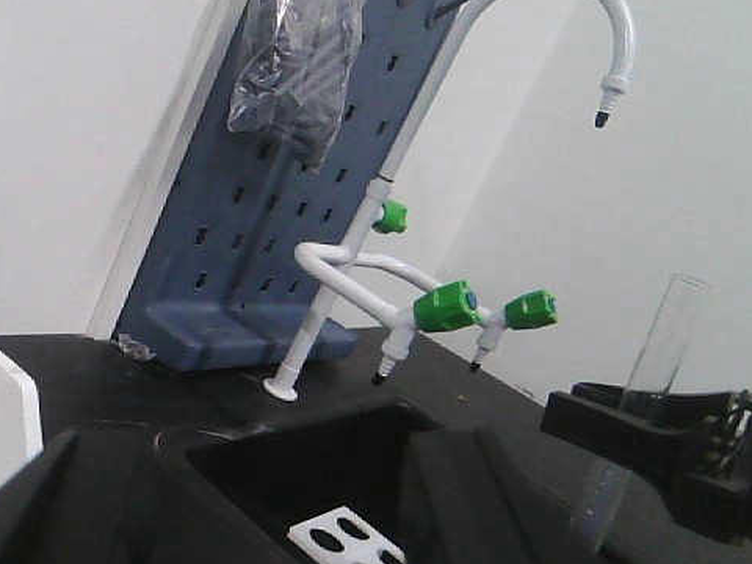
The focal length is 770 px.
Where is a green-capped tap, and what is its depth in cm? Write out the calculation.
Location: (448, 307)
Edges: (416, 317), (476, 300)
Apparent size = √((476 − 416)² + (317 − 300)²) = 62 px
Actual size ≈ 5.4 cm
Depth = focal length × actual size / apparent size = 770 × 5.4 / 62 = 67.1 cm
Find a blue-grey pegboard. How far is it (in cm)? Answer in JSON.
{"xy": [223, 295], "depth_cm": 95.3}
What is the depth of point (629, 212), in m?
1.338
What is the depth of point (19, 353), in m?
0.739
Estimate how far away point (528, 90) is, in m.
1.423
